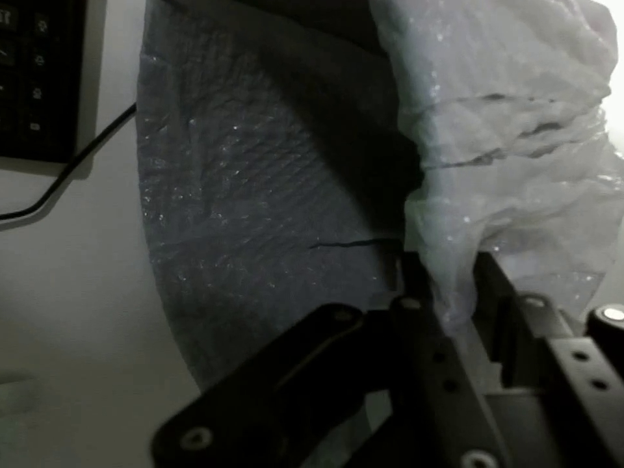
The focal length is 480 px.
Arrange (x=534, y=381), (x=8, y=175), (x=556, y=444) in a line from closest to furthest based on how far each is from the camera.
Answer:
(x=556, y=444)
(x=534, y=381)
(x=8, y=175)

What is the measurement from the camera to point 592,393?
0.269 ft

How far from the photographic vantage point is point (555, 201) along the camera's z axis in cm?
15.9

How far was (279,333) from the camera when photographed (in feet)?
1.30

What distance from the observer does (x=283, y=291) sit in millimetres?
396

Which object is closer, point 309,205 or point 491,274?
point 491,274

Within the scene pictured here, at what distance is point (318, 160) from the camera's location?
1.320 feet

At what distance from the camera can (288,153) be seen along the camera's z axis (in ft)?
1.28

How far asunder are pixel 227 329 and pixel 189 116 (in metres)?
0.17

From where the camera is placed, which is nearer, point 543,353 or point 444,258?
point 543,353

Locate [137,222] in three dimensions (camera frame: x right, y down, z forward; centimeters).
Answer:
(-12.7, -0.8, 36.3)

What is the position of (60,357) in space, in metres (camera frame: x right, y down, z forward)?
(-0.183, 0.091, 0.367)

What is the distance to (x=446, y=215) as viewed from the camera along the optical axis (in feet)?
0.47

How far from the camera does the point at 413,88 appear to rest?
14.6 cm

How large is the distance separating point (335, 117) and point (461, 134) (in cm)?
25.7

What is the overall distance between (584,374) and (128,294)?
0.35m

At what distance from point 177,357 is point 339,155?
8.57 inches

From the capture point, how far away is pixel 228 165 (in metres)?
0.37

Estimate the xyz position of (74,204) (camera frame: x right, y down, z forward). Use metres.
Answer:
(-0.161, -0.020, 0.342)

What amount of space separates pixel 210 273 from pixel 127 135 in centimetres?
11.7

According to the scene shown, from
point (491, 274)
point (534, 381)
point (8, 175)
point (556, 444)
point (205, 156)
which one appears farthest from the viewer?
point (205, 156)

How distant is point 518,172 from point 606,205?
45 mm

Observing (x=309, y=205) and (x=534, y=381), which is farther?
(x=309, y=205)
